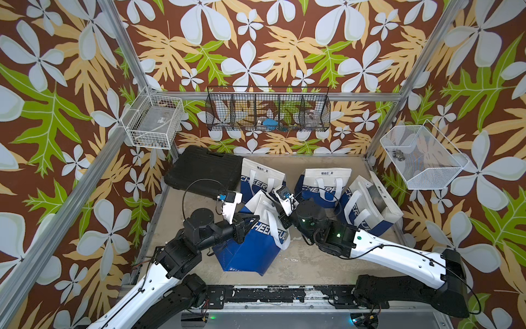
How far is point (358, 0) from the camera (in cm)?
69.2
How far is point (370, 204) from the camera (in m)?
0.724
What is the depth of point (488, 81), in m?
0.592
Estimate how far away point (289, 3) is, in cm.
69.5
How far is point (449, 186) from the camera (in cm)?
71.8
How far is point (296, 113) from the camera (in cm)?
100.4
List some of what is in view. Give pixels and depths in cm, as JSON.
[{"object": "white wire basket", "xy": [151, 120], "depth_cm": 87.1}, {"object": "black base rail", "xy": [259, 297], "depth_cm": 76.4}, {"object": "black wire basket", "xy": [256, 108], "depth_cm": 99.2}, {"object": "blue object in basket", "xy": [270, 123], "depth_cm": 96.4}, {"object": "white mesh basket", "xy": [423, 159], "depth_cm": 83.5}, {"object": "black plastic tool case", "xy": [198, 171], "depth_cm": 105.2}]
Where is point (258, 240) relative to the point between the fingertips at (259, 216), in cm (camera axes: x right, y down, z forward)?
-0.4, 8.2, 1.8
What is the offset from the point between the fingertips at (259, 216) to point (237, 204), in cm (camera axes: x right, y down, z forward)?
-6.2, -4.8, -6.0
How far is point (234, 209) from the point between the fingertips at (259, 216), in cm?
10.4
